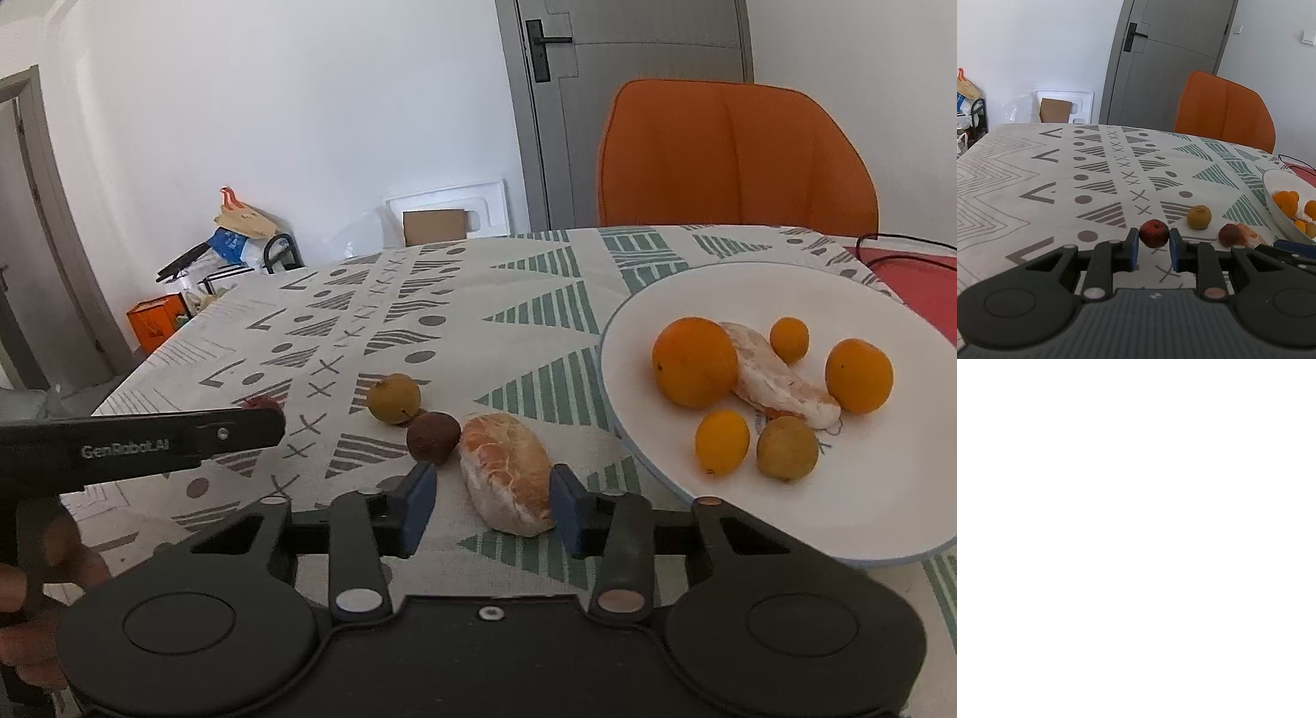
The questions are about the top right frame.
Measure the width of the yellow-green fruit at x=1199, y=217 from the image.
I'd say 2.8 centimeters.
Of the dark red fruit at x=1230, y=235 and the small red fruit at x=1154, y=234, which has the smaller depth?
Looks like the small red fruit.
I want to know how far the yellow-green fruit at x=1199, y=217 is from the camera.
The yellow-green fruit at x=1199, y=217 sits about 21.2 centimeters away.
